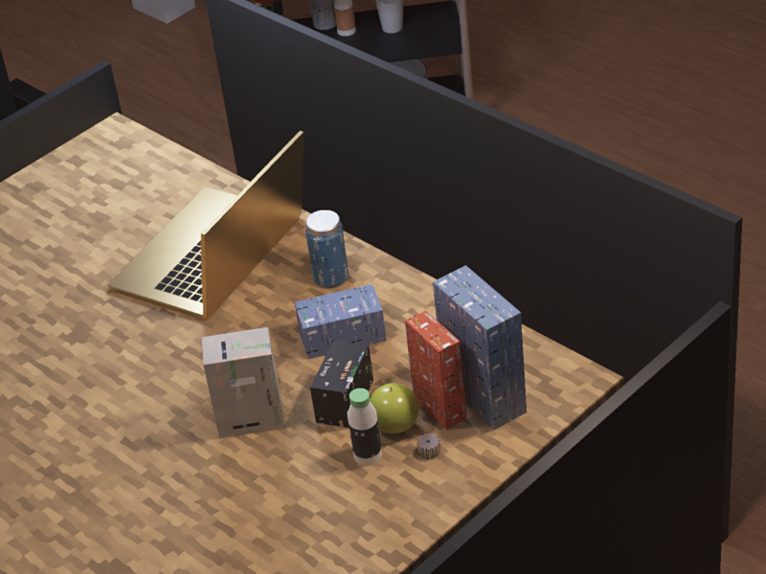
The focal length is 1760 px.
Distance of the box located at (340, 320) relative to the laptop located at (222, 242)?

~0.8 feet

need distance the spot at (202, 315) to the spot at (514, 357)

~2.0 feet

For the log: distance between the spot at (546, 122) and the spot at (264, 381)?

~6.4 feet

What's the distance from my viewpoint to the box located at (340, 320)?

~9.5 feet

